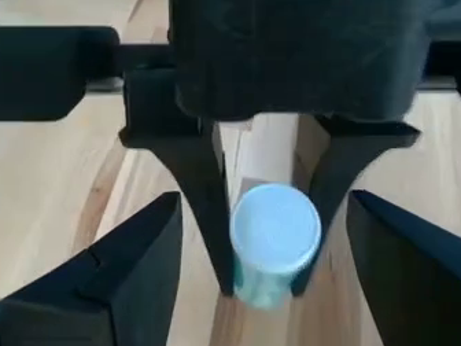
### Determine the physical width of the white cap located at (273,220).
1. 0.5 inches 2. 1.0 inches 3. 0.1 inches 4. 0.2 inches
2

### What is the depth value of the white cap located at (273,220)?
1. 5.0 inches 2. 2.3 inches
1

